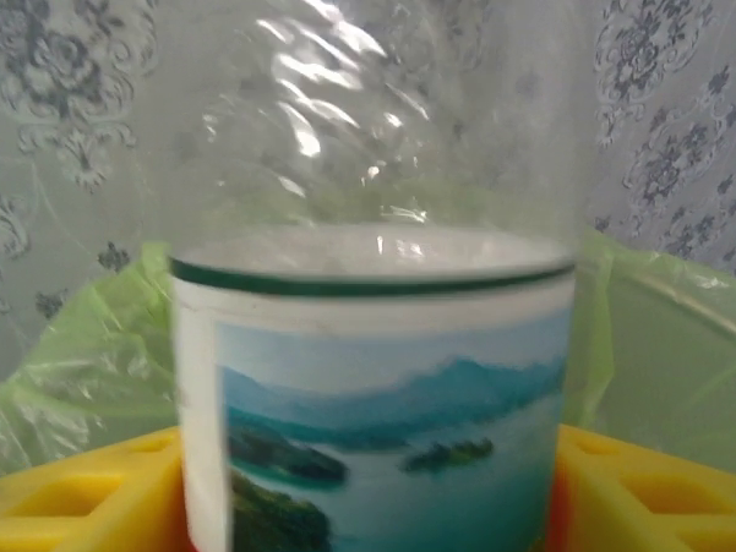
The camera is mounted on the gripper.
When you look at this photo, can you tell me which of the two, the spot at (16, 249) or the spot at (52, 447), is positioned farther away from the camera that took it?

The spot at (16, 249).

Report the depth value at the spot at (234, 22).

5.9 inches.

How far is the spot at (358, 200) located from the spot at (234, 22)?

3.0 inches.

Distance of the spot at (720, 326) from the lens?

7.2 inches.

